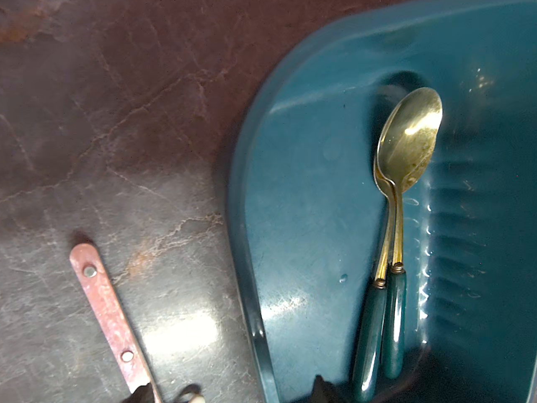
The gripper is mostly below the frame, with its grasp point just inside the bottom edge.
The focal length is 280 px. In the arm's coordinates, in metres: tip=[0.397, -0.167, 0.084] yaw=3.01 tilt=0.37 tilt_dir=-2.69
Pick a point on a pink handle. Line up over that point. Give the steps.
Pink handle: at (114, 319)
Where the gripper would land: (196, 300)
Gap right in the image ≈ -0.042 m
Gap up in the image ≈ 0.002 m
Image right, in the arm's axes = (cos(yaw), sin(yaw)) = (cos(3.01), sin(3.01)) = (-0.991, 0.131)
Image up, in the arm's axes = (-sin(yaw), cos(yaw)) = (-0.131, -0.991)
Move = gap right × image right + gap up × image up = -0.042 × (-0.991, 0.131) + 0.002 × (-0.131, -0.991) = (0.041, -0.007) m
Goal = tip + move = (0.397, -0.167) + (0.041, -0.007) = (0.438, -0.174) m
Distance to move = √(0.041² + (-0.007)²) = 0.042 m
Already lined up (within 0.02 m)? 0.042 ≥ 0.02, so no
